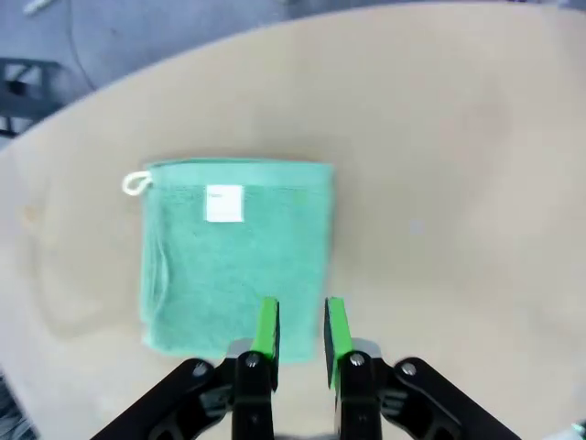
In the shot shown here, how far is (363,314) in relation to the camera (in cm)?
31.0

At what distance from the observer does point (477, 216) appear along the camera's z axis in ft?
0.917

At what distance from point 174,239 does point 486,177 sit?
0.303 m

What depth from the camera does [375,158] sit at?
0.918ft

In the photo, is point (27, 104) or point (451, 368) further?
point (27, 104)

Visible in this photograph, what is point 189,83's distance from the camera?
283 millimetres

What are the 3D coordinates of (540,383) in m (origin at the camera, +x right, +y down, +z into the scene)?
(0.316, 0.200, 0.307)

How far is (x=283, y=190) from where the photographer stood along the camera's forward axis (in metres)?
0.284

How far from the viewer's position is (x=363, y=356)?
9.9 cm

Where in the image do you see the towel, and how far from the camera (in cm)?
[238,253], 30.3 cm

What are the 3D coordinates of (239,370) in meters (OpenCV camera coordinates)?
(-0.018, 0.046, 0.099)

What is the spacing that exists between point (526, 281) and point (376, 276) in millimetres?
169

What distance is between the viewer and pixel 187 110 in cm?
28.8

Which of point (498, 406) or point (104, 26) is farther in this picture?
point (104, 26)

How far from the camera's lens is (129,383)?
1.187 feet

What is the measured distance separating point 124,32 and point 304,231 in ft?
4.618

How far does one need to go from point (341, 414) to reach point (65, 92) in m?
1.725

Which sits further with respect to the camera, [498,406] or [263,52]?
[498,406]
